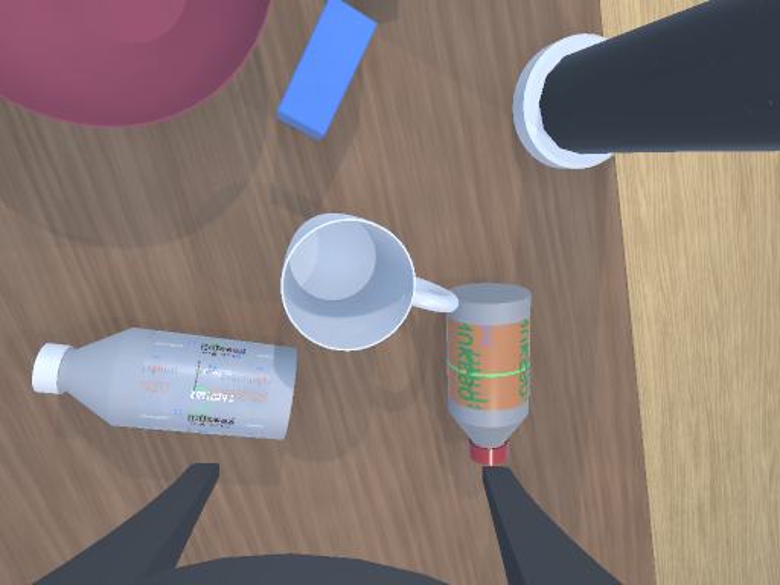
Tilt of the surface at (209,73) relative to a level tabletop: 51°
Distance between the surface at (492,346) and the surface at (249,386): 16 cm
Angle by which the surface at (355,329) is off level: 87°
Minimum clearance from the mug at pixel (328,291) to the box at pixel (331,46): 5 cm
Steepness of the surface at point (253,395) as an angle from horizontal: 17°
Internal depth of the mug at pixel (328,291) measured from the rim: 9 cm
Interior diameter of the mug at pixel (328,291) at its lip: 7 cm
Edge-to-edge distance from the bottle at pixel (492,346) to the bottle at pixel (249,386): 11 cm
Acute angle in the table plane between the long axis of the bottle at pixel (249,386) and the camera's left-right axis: 12°
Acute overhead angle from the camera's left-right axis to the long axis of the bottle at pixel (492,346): 87°
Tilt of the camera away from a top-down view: 18°
